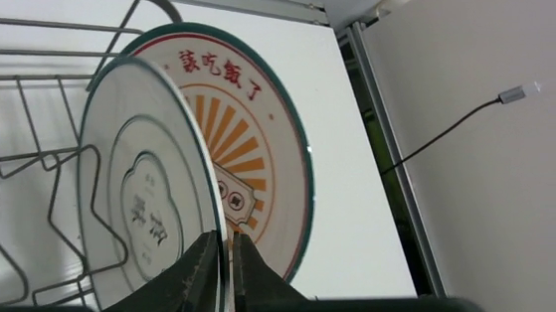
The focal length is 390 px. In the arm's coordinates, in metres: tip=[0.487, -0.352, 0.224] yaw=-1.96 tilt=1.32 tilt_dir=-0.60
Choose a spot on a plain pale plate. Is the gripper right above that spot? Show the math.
Plain pale plate: pixel (156, 198)
Spot straight below the gripper: (223, 241)
Offset right in the picture ~ -0.005 m
Offset up in the picture ~ 0.033 m
Picture right, in the arm's axes = (cos(yaw), sin(yaw)) = (cos(-1.96), sin(-1.96)) = (-0.379, -0.925)
Picture up, in the arm's axes = (-sin(yaw), cos(yaw)) = (0.925, -0.379)
Move = offset right * picture right + offset up * picture up = -0.005 * (-0.379, -0.925) + 0.033 * (0.925, -0.379) = (0.032, -0.008) m
Goal = tip + move = (0.487, -0.352) + (0.032, -0.008) = (0.519, -0.360) m
Distance to move = sqrt(0.032**2 + (-0.008)**2) = 0.033 m
Lined up (within 0.02 m)? 0.033 >= 0.02, so no
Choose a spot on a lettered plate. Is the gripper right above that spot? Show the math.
Lettered plate: pixel (248, 118)
Spot straight below the gripper: (223, 241)
Offset right in the picture ~ 0.039 m
Offset up in the picture ~ 0.085 m
Picture right, in the arm's axes = (cos(yaw), sin(yaw)) = (cos(-1.96), sin(-1.96)) = (-0.379, -0.925)
Picture up, in the arm's axes = (-sin(yaw), cos(yaw)) = (0.925, -0.379)
Move = offset right * picture right + offset up * picture up = 0.039 * (-0.379, -0.925) + 0.085 * (0.925, -0.379) = (0.064, -0.068) m
Goal = tip + move = (0.487, -0.352) + (0.064, -0.068) = (0.551, -0.420) m
Distance to move = sqrt(0.064**2 + (-0.068)**2) = 0.093 m
Lined up (within 0.02 m)? 0.093 >= 0.02, so no
